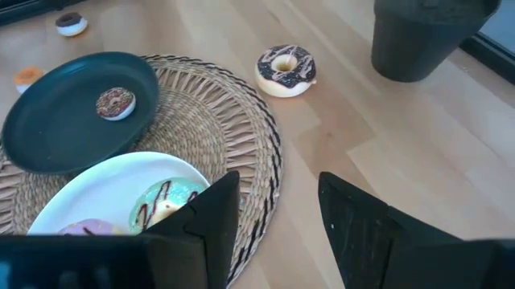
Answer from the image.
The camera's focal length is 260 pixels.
Of right or left, which half of the picture lacks the part of the white plate near (x=99, y=196)? right
Between the white plate near (x=99, y=196) and the image centre, which has the smaller pixel x-coordinate, the centre or the object? the object
